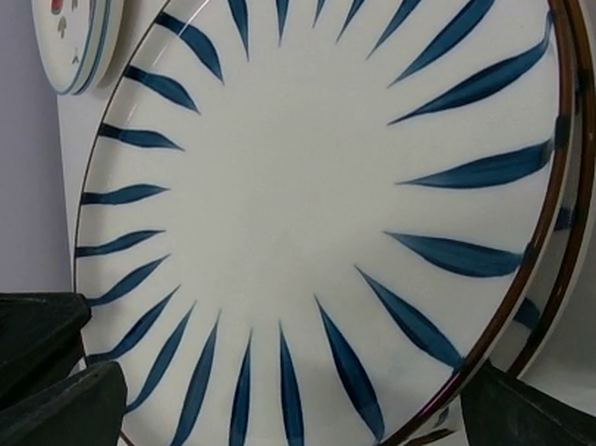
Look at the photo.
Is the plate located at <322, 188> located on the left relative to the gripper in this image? no
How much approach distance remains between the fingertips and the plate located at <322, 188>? 73 mm more.
